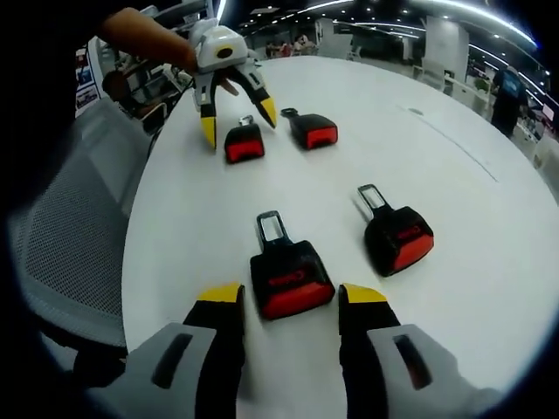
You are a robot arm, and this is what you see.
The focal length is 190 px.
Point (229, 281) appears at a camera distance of 14 centimetres.
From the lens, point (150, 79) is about 133 centimetres away.
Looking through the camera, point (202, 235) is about 17 centimetres away.
